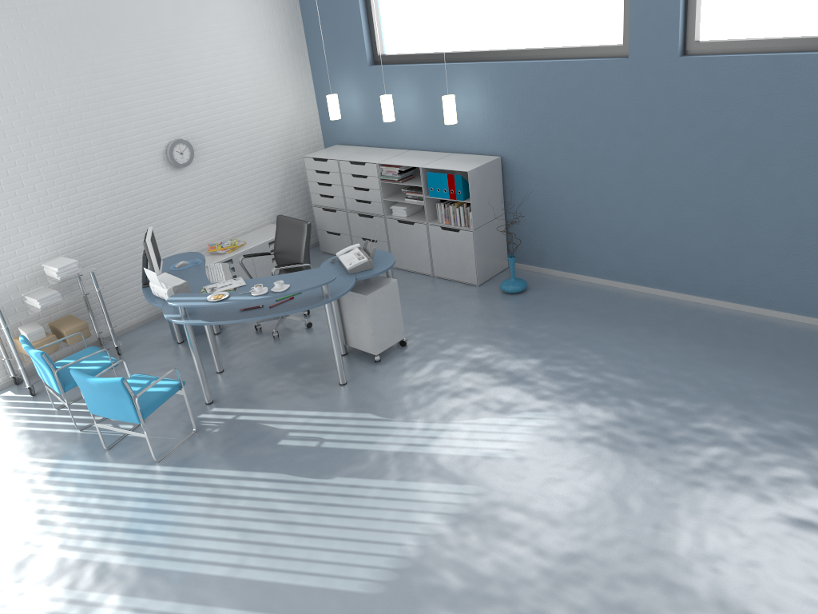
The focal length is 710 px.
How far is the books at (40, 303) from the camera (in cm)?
608.5
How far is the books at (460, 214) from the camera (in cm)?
681.6
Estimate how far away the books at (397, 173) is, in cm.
719.2
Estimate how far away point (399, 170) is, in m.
7.156
